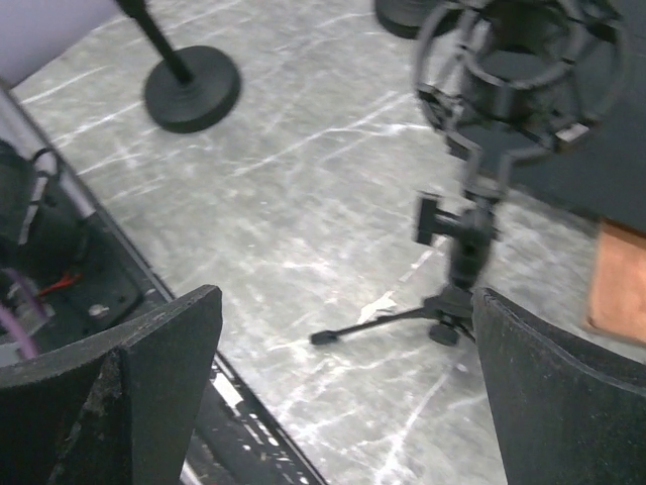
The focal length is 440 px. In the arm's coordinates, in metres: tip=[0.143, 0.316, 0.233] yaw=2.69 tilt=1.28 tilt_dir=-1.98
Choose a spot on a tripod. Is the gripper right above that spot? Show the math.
Tripod: at (471, 226)
Going straight down, the gripper lands at: (395, 372)
Offset right in the image ≈ 0.048 m
Offset up in the image ≈ 0.037 m
Image right, in the arm's axes = (cos(yaw), sin(yaw)) = (cos(2.69), sin(2.69)) = (-0.900, 0.436)
Image up, in the arm's axes = (-sin(yaw), cos(yaw)) = (-0.436, -0.900)
Move = offset right · image right + offset up · image up = 0.048 · (-0.900, 0.436) + 0.037 · (-0.436, -0.900) = (-0.059, -0.012) m
Goal = tip + move = (0.143, 0.316) + (-0.059, -0.012) = (0.084, 0.304) m
Length of the move = √((-0.059)² + (-0.012)²) = 0.060 m
Lined up (within 0.02 m)? 0.060 ≥ 0.02, so no
